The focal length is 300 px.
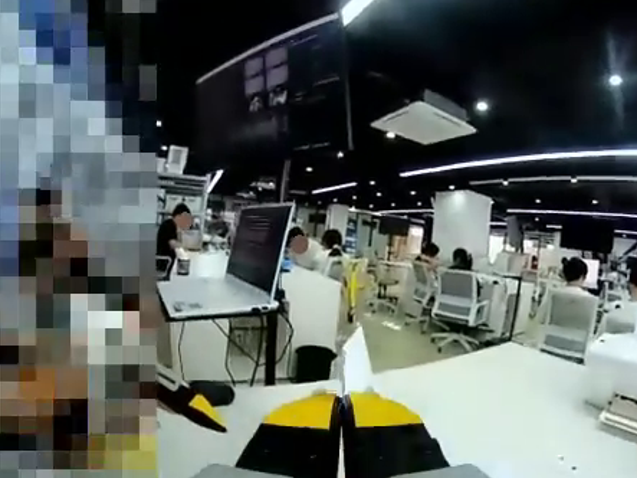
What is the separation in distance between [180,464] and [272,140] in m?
0.72

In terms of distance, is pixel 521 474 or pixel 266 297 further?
pixel 266 297

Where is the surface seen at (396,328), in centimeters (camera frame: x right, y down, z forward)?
(104.5, 121.5, 387.5)

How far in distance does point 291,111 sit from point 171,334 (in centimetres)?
169.4

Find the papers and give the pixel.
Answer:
[355, 364]

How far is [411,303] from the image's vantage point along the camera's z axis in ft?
13.52

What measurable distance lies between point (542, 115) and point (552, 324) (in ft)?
7.91

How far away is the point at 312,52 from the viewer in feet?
2.08

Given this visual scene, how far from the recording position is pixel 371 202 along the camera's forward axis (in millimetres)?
5305

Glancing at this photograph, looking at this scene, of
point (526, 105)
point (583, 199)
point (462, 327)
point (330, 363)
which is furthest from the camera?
point (583, 199)

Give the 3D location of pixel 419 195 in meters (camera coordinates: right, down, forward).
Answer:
(1.860, -0.835, 5.383)

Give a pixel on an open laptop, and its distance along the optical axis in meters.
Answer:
(239, 265), 0.890 meters

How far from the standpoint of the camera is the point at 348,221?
5241 mm

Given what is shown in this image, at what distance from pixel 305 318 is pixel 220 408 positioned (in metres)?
1.72

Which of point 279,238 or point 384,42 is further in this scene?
point 384,42

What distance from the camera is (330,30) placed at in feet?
1.95

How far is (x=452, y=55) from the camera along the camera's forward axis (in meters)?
2.19

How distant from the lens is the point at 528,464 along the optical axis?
288 mm

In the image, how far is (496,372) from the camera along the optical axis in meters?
0.67
